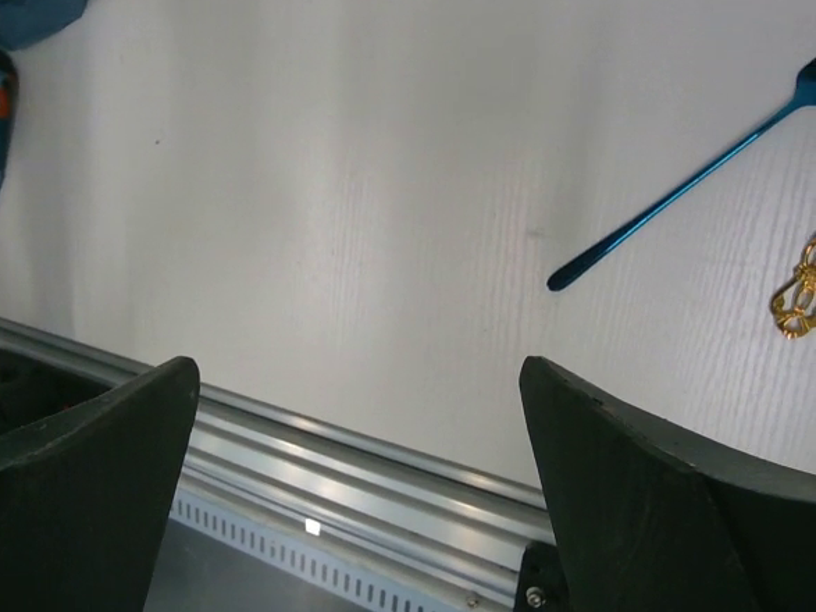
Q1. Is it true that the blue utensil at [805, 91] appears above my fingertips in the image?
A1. yes

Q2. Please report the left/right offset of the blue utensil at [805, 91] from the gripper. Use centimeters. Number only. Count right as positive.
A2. 21.9

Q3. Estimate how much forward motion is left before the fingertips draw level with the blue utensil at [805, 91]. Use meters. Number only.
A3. 0.165

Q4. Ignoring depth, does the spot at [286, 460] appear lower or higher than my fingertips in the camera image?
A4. lower

